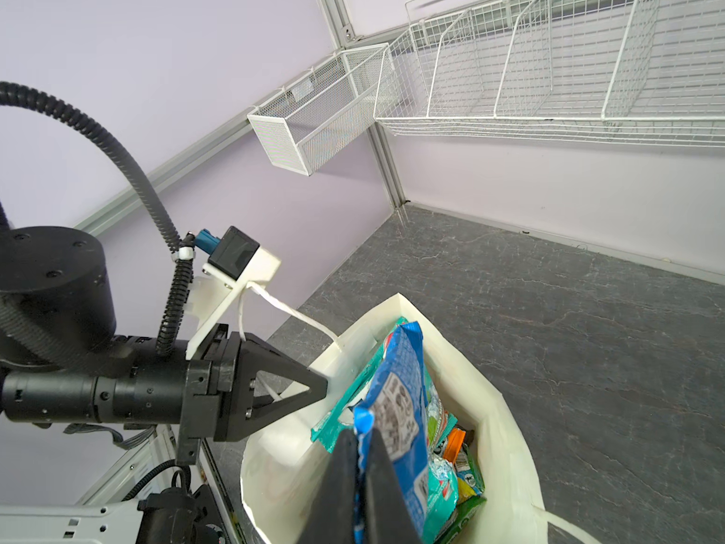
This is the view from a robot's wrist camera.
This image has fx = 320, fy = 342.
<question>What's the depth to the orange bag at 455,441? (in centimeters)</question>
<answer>30.1 cm</answer>
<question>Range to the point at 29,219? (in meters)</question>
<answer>0.465 m</answer>
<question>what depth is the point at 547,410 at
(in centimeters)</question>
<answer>44.2 cm</answer>
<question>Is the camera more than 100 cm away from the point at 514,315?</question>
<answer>no</answer>
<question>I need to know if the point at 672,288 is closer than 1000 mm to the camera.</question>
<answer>yes</answer>
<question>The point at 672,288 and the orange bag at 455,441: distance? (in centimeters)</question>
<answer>44.1 cm</answer>
